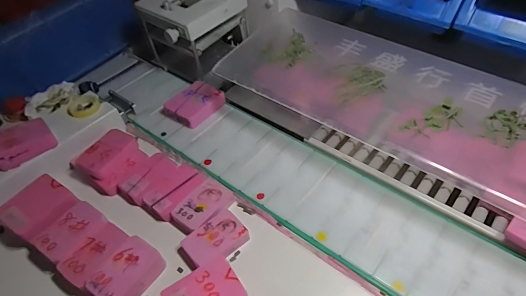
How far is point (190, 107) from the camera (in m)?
0.525
